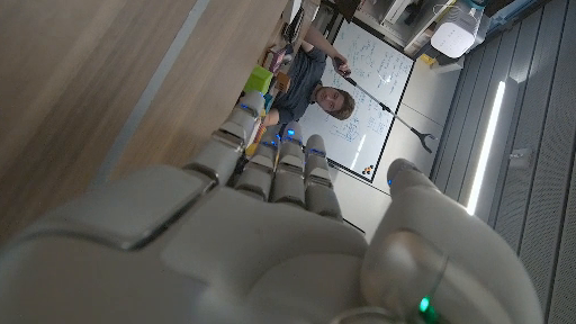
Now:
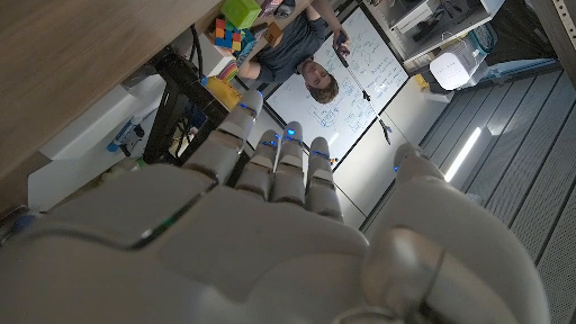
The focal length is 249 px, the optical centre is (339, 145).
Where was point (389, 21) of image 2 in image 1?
[377, 18]
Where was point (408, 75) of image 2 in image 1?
[413, 59]
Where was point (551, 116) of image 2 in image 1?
[575, 39]
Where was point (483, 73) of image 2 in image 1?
[486, 26]
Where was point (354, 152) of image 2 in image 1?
[386, 152]
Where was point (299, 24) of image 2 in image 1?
[299, 59]
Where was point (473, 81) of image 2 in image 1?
[479, 38]
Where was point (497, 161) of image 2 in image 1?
[534, 106]
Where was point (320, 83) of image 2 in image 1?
[335, 106]
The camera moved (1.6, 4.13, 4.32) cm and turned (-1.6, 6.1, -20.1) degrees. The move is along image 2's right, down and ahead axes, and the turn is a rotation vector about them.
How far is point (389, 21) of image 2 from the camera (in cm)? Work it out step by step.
In image 1: (377, 18)
Lens distortion: small, but non-square pixels can throw off triangulation
Estimated depth ~ 231.7 cm
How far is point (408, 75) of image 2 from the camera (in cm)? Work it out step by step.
In image 1: (413, 59)
Lens distortion: small, but non-square pixels can throw off triangulation
Estimated depth ~ 242.6 cm
